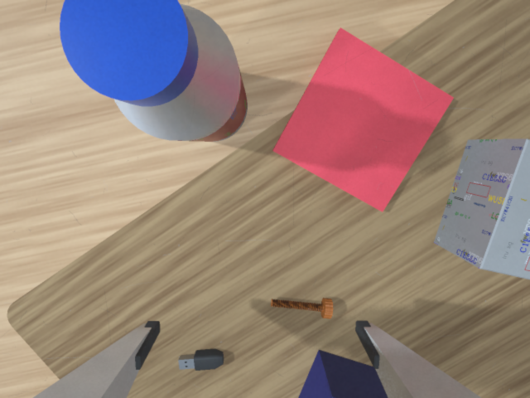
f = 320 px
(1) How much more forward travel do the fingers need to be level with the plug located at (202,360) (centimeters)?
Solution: The remaining forward travel before the fingers are even with the plug located at (202,360) is 4.9 cm.
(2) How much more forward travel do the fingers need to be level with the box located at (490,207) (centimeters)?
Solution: The remaining forward travel before the fingers are even with the box located at (490,207) is 1.9 cm.
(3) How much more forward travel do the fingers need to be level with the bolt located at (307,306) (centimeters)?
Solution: The remaining forward travel before the fingers are even with the bolt located at (307,306) is 5.1 cm.
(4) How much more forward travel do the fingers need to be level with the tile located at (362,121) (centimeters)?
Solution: The remaining forward travel before the fingers are even with the tile located at (362,121) is 5.2 cm.
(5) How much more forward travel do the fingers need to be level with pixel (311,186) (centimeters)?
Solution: The remaining forward travel before the fingers are even with pixel (311,186) is 6.0 cm.
